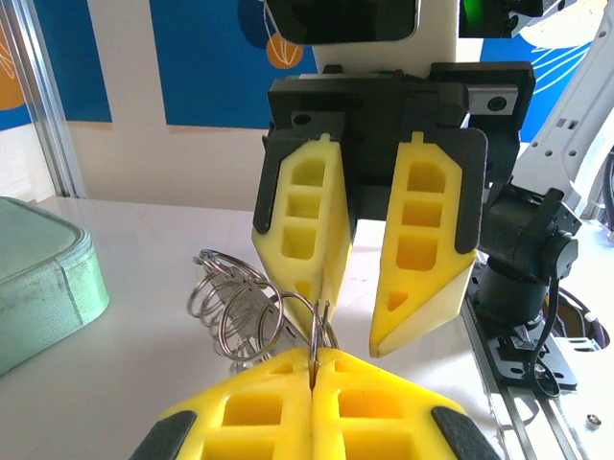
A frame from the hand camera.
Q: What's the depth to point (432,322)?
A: approx. 10.7 cm
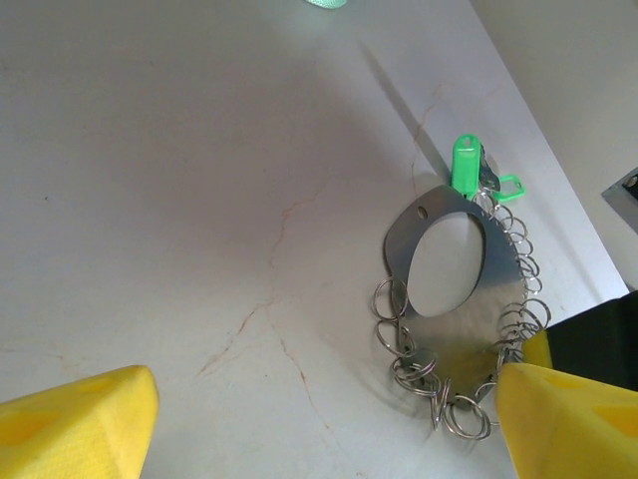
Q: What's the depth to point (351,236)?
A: approx. 21.3 cm
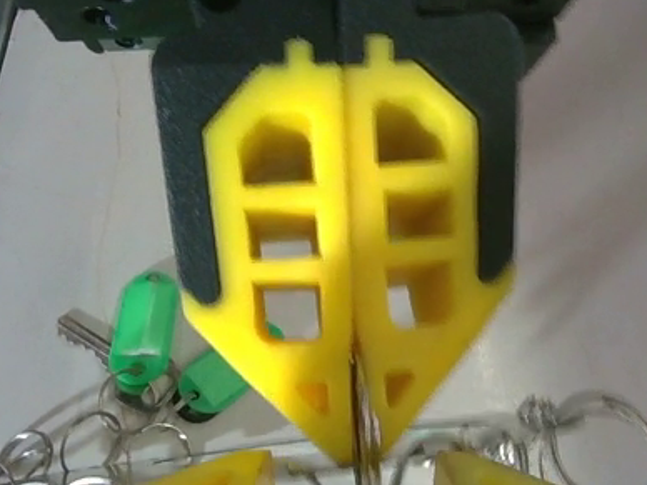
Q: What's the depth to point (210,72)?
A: approx. 9.0 cm
